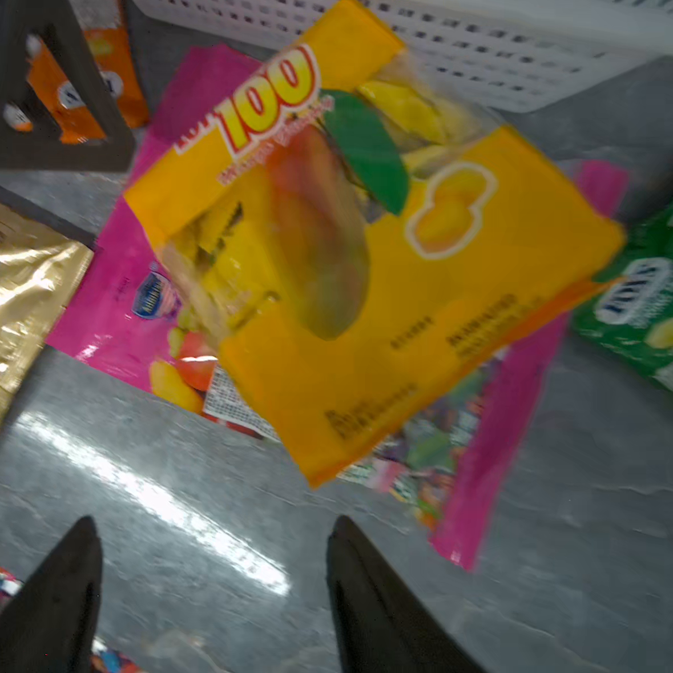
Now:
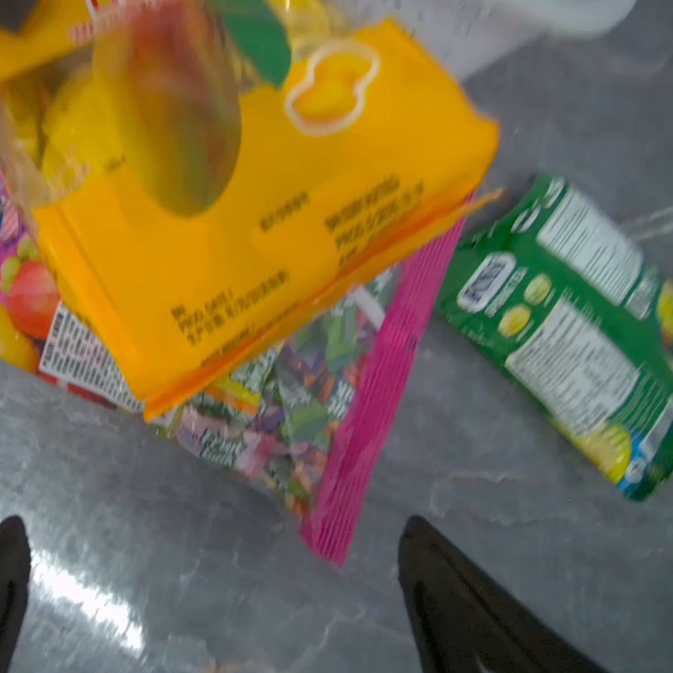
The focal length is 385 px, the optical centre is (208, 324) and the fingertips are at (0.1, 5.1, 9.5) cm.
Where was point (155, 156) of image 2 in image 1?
[299, 291]
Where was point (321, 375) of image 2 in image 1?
[442, 409]
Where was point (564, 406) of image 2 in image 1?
out of view
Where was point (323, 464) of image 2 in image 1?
[449, 485]
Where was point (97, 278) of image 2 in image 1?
[267, 388]
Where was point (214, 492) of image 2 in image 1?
[348, 500]
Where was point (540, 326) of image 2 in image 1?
out of view
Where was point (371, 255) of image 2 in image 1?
[492, 349]
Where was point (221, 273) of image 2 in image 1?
[362, 383]
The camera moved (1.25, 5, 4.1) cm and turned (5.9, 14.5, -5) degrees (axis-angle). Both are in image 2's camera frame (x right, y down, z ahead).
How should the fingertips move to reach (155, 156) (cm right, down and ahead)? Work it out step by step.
Match in image 1: (299, 291)
Lens distortion: small
Without the rotation = (299, 291) rotated by (-5.9, -14.5, 5) degrees = (201, 335)
Shift in y = 335 - 156 = 179 px
Pixels from centre = 335 - 324 = 11 px
Depth = (focal length * move down - pixels from centre * move ahead) / shift = (385 * 5 - 11 * 4.1) / 179 = (1925 - 45.1) / 179 = 1879.9 / 179 = 10.5 cm
Right of the camera ≈ -1.4 cm
Down from the camera ≈ -4.2 cm
Offset = (right, down, depth) - fingertips = (-1.4, -4.2, 10.5) - (0.1, 5.1, 9.5) = (-1.5, -9.3, 1.0) cm
Between the fingers? no
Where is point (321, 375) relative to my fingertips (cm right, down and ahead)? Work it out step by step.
Match in image 1: (442, 409)
Lens distortion: small
Without the rotation = (442, 409) rotated by (-5.9, -14.5, 5) degrees = (320, 455)
Shift in y = 455 - 375 = 80 px
Pixels from centre = 455 - 324 = 131 px
Depth = (focal length * move down - pixels from centre * move ahead) / shift = (385 * 5 - 131 * 4.1) / 80 = (1925 - 537.1) / 80 = 1387.9 / 80 = 17.3 cm
Right of the camera ≈ 5.0 cm
Down from the camera ≈ 2.1 cm
Offset = (right, down, depth) - fingertips = (5.0, 2.1, 17.3) - (0.1, 5.1, 9.5) = (4.9, -3.0, 7.8) cm
Between the fingers? no
